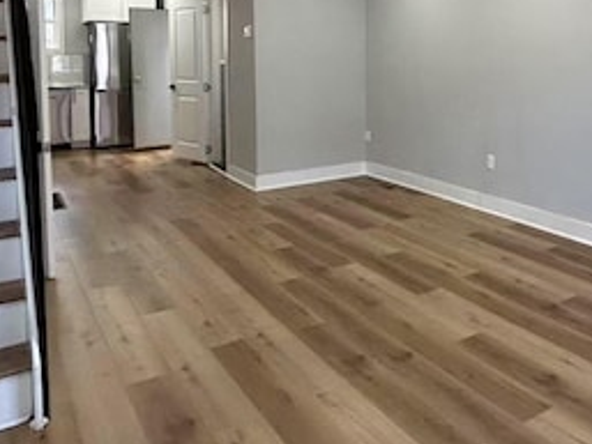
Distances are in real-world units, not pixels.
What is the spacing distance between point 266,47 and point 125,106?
3905 millimetres

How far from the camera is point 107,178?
22.3 feet

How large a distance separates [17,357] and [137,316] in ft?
2.39

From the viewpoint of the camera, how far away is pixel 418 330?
2.79 metres

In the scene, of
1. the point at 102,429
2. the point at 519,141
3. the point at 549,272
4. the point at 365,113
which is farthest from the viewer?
the point at 365,113

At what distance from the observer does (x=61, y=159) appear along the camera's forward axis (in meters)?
8.16

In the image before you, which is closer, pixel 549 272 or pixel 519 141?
pixel 549 272

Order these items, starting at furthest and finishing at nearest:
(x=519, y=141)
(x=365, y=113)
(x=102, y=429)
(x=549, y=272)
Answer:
1. (x=365, y=113)
2. (x=519, y=141)
3. (x=549, y=272)
4. (x=102, y=429)

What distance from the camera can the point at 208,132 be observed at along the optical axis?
22.8 feet

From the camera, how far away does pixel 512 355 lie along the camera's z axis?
246 cm

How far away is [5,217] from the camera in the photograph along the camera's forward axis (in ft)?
9.74

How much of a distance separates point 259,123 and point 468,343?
3.54 m

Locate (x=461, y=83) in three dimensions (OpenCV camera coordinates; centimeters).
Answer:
(146, -121, 460)

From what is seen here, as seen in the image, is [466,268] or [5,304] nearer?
[5,304]

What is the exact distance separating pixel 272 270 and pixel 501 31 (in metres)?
2.51

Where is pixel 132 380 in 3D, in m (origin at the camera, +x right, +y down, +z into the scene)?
(-0.58, 0.58, 2.71)

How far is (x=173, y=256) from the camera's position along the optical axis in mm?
4107

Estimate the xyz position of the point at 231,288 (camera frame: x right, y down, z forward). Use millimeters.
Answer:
(-292, 329, 3505)

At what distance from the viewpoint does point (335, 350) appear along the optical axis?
272 cm

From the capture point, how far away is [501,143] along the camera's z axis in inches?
168

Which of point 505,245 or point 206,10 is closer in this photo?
point 505,245

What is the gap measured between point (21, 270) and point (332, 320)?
134 centimetres

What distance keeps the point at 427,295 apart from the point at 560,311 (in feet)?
2.40
